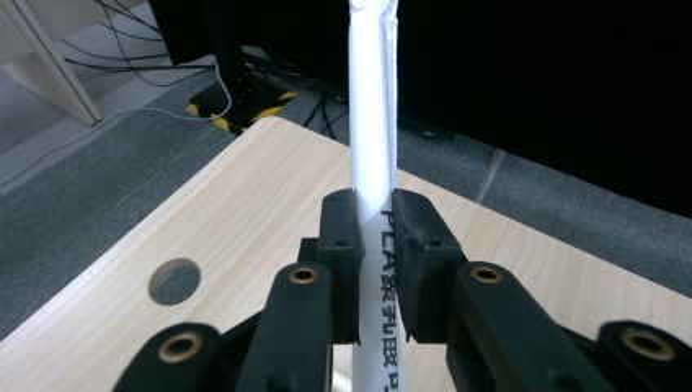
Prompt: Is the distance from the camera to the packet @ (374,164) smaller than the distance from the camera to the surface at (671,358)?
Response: no

